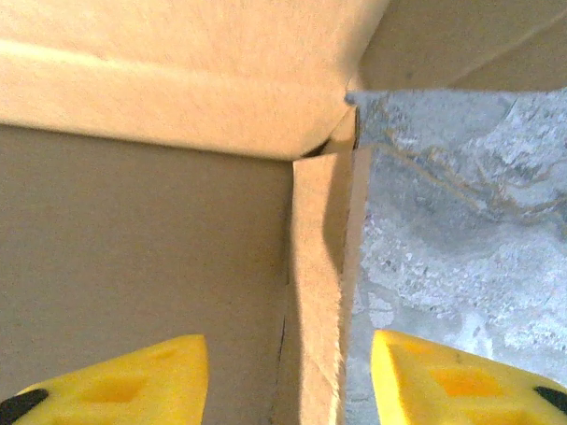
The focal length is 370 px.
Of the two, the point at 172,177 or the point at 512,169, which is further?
the point at 512,169

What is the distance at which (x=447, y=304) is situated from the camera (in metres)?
0.166

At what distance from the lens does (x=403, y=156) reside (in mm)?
159

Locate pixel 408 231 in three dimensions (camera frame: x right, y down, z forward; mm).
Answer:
(55, 8, 161)

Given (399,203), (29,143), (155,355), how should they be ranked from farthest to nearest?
1. (399,203)
2. (29,143)
3. (155,355)

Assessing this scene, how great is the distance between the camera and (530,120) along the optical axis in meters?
0.170

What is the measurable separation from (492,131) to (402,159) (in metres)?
0.048

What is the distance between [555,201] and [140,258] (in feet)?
0.629

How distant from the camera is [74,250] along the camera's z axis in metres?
0.136

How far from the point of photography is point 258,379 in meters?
0.151

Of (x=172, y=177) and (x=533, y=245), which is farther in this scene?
(x=533, y=245)

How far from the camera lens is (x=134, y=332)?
0.463 feet

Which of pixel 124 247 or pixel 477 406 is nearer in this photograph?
pixel 477 406

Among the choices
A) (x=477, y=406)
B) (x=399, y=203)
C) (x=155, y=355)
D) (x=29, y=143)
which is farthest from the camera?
(x=399, y=203)

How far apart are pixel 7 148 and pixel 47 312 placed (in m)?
0.061

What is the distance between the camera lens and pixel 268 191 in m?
0.149

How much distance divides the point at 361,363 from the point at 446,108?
0.119 m

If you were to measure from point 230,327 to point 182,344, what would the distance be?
6.6 cm

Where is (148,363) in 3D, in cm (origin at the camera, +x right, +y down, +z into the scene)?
(-2.8, 3.1, 7.5)

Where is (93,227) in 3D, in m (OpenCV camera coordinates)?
(-0.071, 0.006, 0.137)

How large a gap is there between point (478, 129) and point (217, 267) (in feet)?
0.434

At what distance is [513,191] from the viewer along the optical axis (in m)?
0.170

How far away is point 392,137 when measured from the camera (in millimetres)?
158
